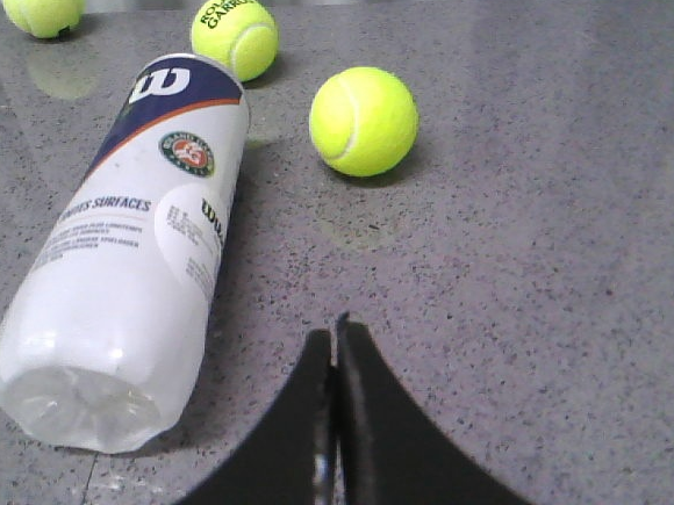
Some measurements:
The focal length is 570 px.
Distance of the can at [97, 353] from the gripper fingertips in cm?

11.1

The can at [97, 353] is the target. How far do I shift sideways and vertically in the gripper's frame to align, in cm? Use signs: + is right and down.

(-8.0, 4.1)

